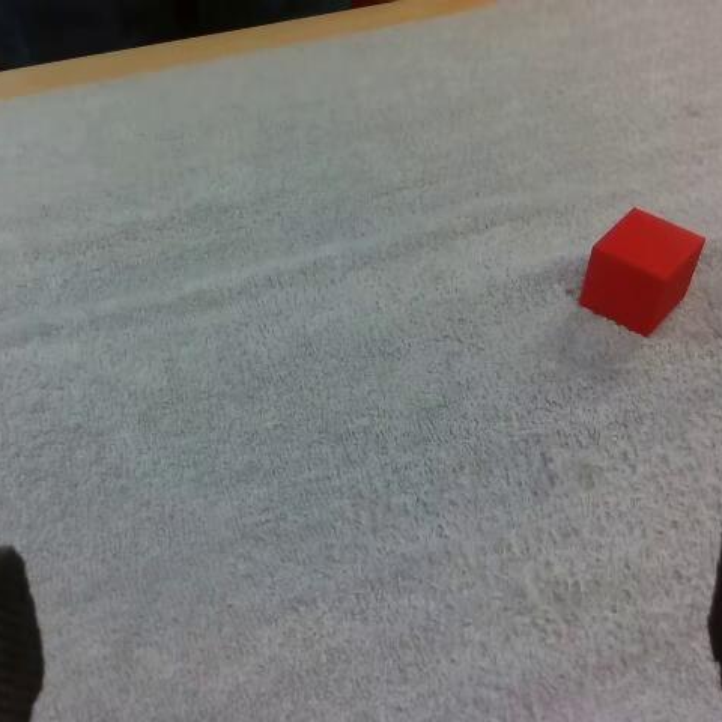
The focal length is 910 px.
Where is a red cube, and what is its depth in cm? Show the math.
Position in the image: (638, 269)
Edges: (617, 322), (662, 218)
Apparent size = sqrt((662 - 617)**2 + (322 - 218)**2) = 113 px
True size ~ 5.5 cm
Distance from the camera = focal length * true size / apparent size = 910 * 5.5 / 113 = 44.3 cm
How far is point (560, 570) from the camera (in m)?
0.37
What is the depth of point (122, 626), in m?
0.36
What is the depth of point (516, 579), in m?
0.36
